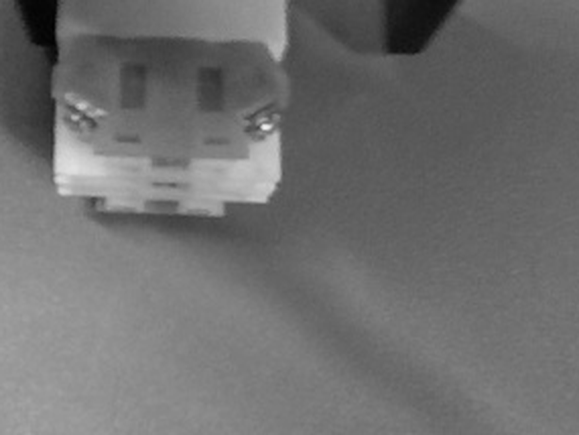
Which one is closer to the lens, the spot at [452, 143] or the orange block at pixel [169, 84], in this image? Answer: The orange block at pixel [169, 84]
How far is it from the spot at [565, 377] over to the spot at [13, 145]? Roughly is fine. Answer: 0.11 meters
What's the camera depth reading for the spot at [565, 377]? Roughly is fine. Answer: 0.15 meters
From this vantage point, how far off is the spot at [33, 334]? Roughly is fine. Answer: 0.13 meters
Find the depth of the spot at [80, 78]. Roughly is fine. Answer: 0.12 meters
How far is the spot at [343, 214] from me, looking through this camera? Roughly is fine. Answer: 0.15 meters
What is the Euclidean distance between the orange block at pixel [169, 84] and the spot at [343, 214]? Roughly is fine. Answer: 0.05 meters
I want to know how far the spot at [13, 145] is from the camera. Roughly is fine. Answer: 0.14 meters
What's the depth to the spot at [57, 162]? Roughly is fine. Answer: 0.12 meters
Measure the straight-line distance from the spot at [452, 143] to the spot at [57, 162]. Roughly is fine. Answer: 0.08 meters
